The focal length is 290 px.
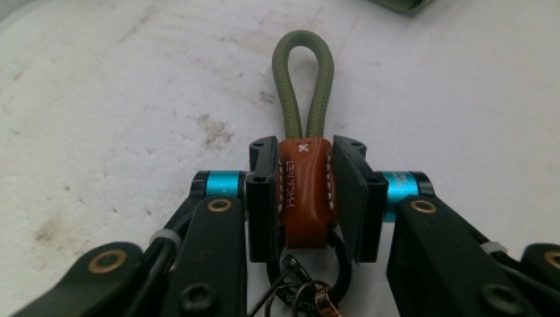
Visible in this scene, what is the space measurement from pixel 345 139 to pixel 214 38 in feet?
0.35

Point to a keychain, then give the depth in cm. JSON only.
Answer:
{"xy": [304, 185], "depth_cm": 9.2}

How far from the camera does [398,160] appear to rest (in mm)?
120

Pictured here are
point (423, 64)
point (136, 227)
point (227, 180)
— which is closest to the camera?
point (227, 180)

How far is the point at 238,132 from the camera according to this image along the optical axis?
130 mm

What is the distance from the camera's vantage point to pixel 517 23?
158 mm

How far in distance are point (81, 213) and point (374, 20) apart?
0.576ft

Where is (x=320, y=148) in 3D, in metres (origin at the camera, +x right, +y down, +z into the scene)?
(0.014, -0.003, 0.098)

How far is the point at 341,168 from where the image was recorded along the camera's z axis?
0.09 m

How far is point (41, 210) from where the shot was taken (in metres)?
0.12

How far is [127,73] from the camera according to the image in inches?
5.99

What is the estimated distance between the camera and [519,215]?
0.348ft

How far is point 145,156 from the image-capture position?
0.13m

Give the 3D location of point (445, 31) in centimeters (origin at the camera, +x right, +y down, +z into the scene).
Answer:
(9.2, -7.1, 15.7)

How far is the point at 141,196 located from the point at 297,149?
6.8 cm

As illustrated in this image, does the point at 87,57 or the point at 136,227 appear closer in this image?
the point at 136,227

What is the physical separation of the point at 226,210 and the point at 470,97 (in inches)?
5.05

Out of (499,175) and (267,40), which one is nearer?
(499,175)
